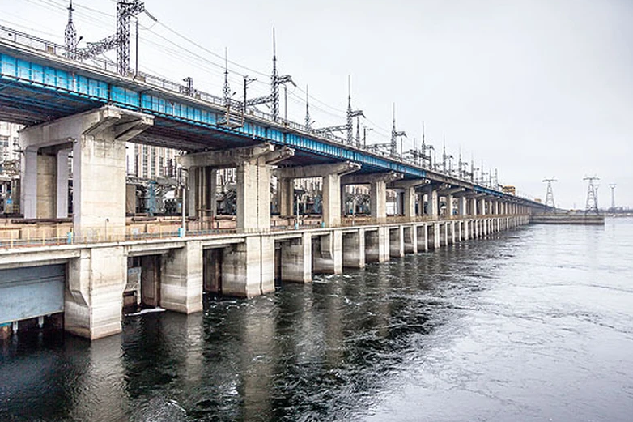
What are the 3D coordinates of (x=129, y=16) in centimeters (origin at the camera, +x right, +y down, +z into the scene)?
(-1388, -1439, 3126)

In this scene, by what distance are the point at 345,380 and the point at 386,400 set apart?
9.39 feet

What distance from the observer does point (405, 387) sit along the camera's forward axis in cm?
2070

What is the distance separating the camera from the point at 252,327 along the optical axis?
31083mm

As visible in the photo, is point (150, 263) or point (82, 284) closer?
point (82, 284)

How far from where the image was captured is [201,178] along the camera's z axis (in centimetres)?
5215

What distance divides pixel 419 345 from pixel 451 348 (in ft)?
6.30

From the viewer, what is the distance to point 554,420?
1746cm

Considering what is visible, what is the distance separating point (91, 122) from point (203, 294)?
67.0 ft

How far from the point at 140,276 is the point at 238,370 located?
18562 mm

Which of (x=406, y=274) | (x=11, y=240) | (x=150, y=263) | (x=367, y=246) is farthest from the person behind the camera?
(x=367, y=246)

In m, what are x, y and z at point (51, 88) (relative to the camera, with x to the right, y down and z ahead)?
(-16.74, -7.72, 26.69)

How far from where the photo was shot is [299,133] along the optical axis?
161 feet

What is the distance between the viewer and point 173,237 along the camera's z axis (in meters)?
33.9

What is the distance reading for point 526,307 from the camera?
3773 cm

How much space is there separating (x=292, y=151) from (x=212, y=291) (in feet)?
57.9

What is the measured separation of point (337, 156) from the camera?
193ft

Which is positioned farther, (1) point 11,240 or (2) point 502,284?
(2) point 502,284

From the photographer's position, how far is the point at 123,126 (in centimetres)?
3129

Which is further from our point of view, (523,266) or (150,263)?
(523,266)

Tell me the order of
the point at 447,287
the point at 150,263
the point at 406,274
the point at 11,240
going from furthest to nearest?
the point at 406,274 > the point at 447,287 > the point at 150,263 > the point at 11,240

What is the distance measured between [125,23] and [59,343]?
22.7 meters

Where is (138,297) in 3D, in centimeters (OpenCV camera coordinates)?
(-1528, 745, 3665)
